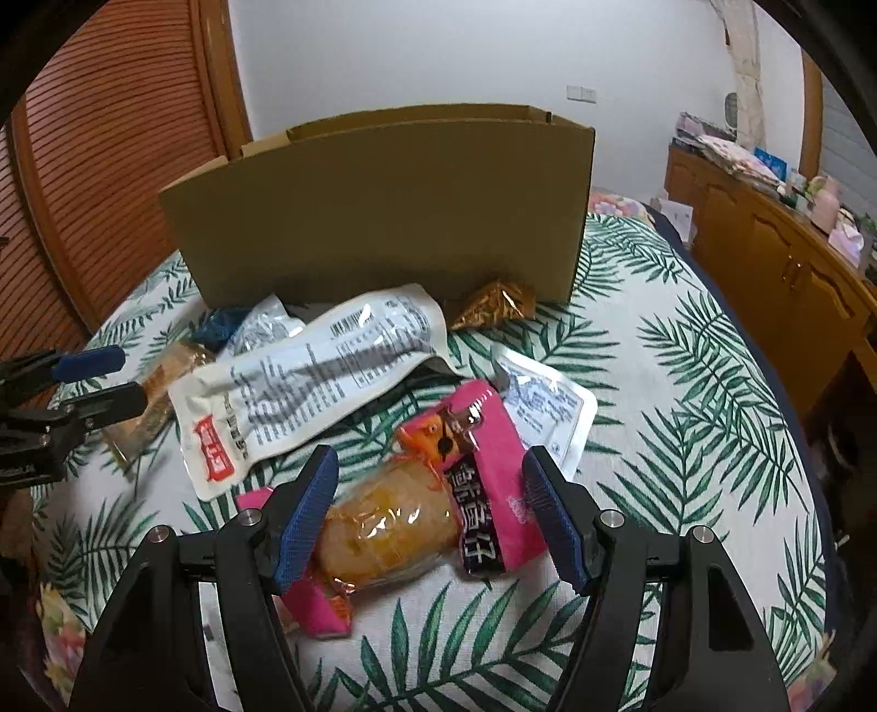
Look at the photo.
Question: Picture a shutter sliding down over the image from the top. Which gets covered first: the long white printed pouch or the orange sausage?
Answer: the long white printed pouch

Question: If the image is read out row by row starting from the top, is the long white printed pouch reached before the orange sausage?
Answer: yes

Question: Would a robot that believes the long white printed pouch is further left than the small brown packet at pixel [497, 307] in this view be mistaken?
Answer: no

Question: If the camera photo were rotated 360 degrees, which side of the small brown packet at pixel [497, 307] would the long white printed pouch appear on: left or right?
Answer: left

